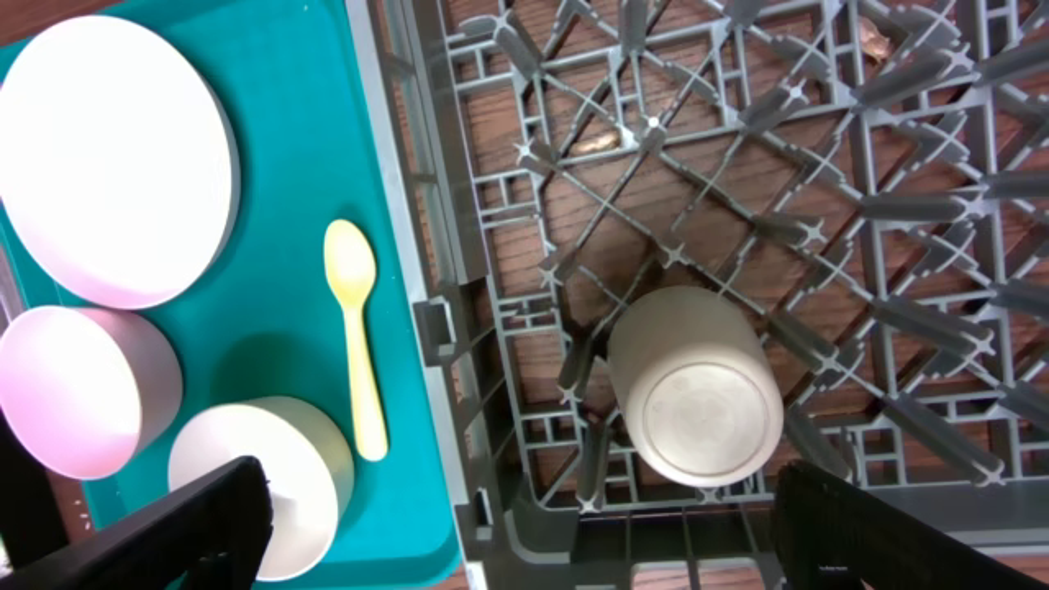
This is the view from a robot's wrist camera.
Q: Please work out how wide the cup at pixel (694, 382) is. Measure in metres.
A: 0.056
Q: Depth comparison between the grey dish rack at pixel (941, 444) and the cup at pixel (694, 382): which is farther?
A: grey dish rack
Q: How much distance separates the camera from the yellow spoon at pixel (348, 251), in metres?
A: 0.329
